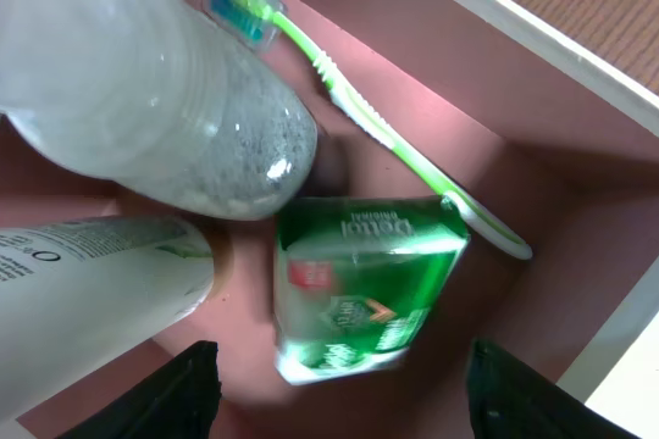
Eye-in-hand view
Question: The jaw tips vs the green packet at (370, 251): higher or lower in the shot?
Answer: Lower

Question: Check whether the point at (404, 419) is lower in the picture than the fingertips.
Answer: Yes

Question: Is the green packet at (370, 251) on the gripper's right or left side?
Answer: Right

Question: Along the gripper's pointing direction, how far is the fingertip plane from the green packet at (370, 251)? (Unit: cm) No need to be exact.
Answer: Approximately 4 centimetres

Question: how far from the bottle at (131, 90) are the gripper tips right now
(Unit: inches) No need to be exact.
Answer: Approximately 3 inches

